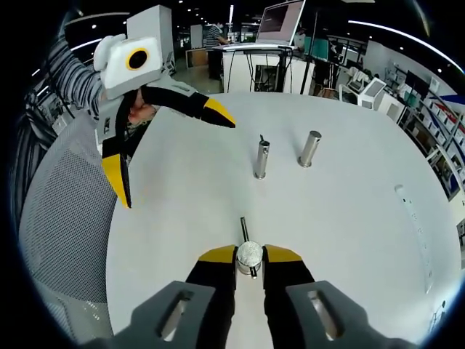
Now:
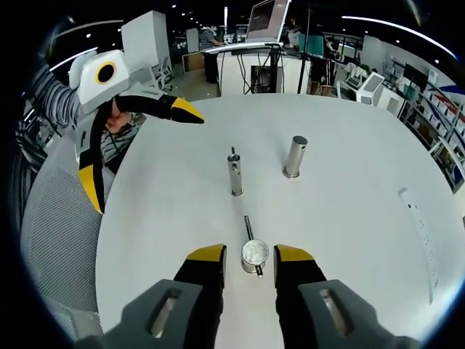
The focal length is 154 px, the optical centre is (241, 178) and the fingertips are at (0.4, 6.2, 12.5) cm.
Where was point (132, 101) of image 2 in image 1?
[160, 94]
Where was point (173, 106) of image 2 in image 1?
[205, 106]
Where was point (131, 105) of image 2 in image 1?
[159, 97]
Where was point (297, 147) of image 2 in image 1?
[313, 140]
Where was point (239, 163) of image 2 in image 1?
[268, 148]
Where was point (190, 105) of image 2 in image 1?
[222, 106]
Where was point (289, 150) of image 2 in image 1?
[305, 142]
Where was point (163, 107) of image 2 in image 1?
[194, 106]
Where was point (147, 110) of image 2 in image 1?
[175, 106]
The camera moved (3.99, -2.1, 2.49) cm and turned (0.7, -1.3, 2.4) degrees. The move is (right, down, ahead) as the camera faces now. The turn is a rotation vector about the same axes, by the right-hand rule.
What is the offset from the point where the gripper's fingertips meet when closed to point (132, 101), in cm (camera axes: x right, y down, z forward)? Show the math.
In image 1: (160, 94)
Lens distortion: too large to triangulate
Estimated depth ≈ 14.8 cm
Right of the camera ≈ -14.6 cm
Down from the camera ≈ -10.3 cm
From the fingertips = (right, down, depth) - fingertips = (-14.6, -10.3, 14.8) - (0.4, 6.2, 12.5) = (-15.0, -16.5, 2.3) cm
Between the fingers? no
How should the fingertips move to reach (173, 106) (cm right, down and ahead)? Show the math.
In image 1: (205, 106)
Lens distortion: too large to triangulate
Estimated depth ≈ 16.2 cm
Right of the camera ≈ -8.5 cm
Down from the camera ≈ -8.8 cm
From the fingertips = (right, down, depth) - fingertips = (-8.5, -8.8, 16.2) - (0.4, 6.2, 12.5) = (-8.9, -15.0, 3.7) cm
Between the fingers? no
